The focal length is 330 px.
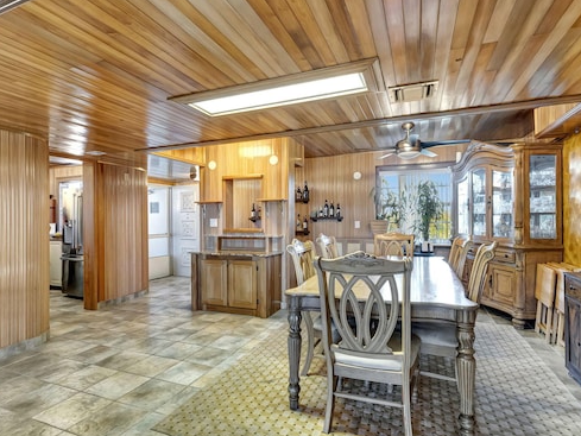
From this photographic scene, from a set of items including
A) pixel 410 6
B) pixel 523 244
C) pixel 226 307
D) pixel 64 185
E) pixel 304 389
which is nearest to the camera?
pixel 410 6

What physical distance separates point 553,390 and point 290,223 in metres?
3.41

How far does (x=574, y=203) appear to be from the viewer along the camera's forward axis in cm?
355

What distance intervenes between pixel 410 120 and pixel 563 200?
84.3 inches

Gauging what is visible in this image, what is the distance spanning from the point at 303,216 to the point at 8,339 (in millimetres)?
4562

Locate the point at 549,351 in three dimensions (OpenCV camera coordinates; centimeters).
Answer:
(254, 131, 326)

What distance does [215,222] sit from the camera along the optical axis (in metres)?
5.27

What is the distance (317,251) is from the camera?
6.43m

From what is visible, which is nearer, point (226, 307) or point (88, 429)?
point (88, 429)

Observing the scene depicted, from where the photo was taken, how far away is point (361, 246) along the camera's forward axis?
6.09 metres

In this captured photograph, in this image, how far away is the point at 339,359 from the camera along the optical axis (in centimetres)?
204

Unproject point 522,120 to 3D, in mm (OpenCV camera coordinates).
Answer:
(3047, -1276, 4469)

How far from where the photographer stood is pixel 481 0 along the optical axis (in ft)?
4.98

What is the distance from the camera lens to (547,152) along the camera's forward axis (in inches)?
151

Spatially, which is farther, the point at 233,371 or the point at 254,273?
the point at 254,273

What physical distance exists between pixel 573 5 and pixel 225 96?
203 centimetres

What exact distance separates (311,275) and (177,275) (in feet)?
17.8

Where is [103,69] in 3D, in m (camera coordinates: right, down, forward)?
(-1.17, -0.93, 2.11)

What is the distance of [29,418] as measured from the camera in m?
2.15

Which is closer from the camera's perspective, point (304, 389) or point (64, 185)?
point (304, 389)

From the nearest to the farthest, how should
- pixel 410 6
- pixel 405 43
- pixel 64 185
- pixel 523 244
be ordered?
1. pixel 410 6
2. pixel 405 43
3. pixel 523 244
4. pixel 64 185

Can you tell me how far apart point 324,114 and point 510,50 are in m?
1.48

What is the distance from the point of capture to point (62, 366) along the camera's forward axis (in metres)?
2.99
